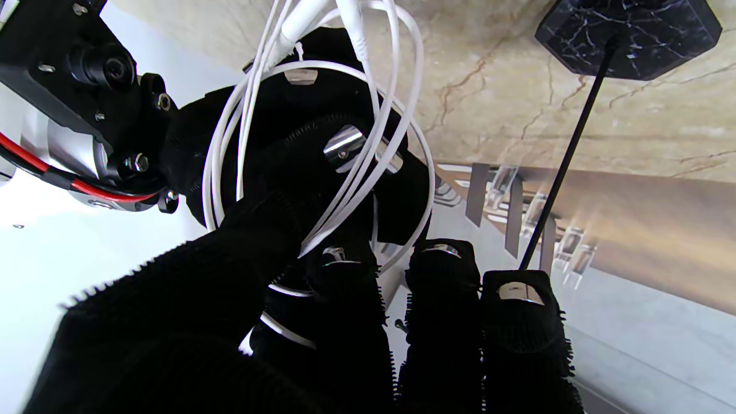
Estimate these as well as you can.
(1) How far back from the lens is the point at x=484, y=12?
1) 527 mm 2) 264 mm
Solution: 2
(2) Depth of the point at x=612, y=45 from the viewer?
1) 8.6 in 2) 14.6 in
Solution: 1
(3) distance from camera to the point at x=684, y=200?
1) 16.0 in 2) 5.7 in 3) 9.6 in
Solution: 1
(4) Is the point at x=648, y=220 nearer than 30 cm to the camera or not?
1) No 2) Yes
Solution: 1
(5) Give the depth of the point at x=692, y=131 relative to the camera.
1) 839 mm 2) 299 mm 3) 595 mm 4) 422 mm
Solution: 2
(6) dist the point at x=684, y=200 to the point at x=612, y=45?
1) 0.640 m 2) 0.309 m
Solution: 2
